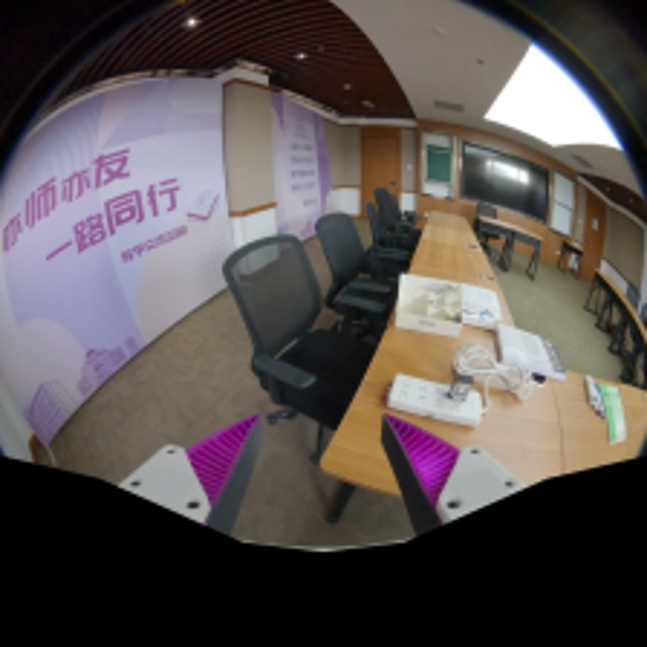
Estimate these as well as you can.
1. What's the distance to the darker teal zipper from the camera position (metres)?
I can't spot any darker teal zipper.
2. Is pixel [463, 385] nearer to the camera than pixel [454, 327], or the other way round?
pixel [463, 385]
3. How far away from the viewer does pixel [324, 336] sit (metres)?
approximately 1.29 m
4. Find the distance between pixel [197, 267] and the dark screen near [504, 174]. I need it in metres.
approximately 5.91 m
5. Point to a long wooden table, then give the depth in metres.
[411, 356], 0.66 m
